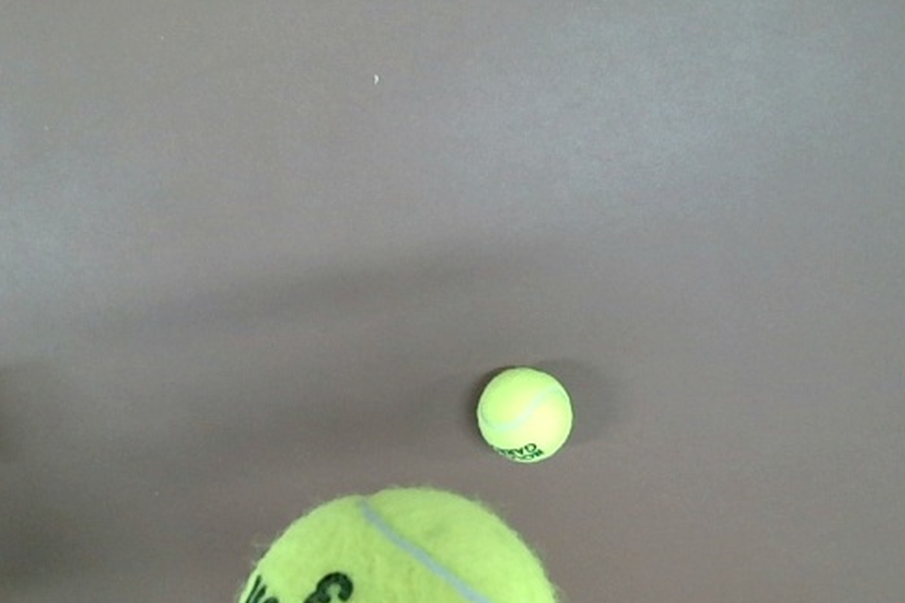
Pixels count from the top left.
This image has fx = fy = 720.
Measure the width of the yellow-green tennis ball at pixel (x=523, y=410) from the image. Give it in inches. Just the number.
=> 2.6
